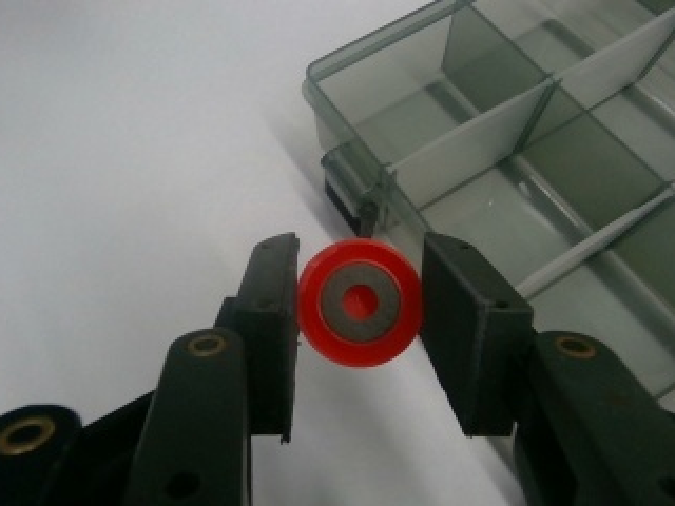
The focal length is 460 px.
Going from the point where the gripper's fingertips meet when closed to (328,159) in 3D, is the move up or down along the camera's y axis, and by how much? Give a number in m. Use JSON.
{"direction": "up", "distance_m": 0.038}

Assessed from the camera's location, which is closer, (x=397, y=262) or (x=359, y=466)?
(x=397, y=262)

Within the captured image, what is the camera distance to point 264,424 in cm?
7.0

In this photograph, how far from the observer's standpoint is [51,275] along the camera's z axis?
17.3cm

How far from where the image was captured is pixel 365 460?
0.14 m

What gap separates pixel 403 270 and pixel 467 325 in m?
0.02

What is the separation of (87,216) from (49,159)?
37 mm

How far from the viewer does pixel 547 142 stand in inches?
6.44

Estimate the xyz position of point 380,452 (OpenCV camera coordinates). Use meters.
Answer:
(0.013, 0.063, 0.145)

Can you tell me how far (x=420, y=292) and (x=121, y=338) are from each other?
11.9 centimetres

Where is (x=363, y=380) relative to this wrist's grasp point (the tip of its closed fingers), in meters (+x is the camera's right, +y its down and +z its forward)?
(0.005, 0.036, 0.041)

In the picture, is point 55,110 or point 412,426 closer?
point 412,426

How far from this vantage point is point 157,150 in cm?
19.2

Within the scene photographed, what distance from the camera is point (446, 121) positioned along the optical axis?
0.19m

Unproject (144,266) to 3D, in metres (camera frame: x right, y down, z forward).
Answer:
(-0.074, 0.005, 0.172)

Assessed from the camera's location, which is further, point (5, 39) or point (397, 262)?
point (5, 39)

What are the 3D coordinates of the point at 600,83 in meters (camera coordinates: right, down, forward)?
(0.095, -0.062, 0.170)

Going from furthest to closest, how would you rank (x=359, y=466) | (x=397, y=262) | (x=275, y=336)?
(x=359, y=466) → (x=397, y=262) → (x=275, y=336)

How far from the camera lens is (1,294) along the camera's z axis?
0.558 ft

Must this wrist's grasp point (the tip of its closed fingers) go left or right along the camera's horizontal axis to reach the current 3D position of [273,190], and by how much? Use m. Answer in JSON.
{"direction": "left", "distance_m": 0.030}

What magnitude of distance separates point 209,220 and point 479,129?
0.10 m

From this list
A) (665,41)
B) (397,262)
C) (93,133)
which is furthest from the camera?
(93,133)

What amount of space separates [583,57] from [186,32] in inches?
7.09

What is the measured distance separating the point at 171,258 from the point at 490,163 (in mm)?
127

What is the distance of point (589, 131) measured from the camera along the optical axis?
14.4cm

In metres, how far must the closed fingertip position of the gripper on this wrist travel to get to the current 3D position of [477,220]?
0.08

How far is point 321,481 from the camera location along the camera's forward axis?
5.61 inches
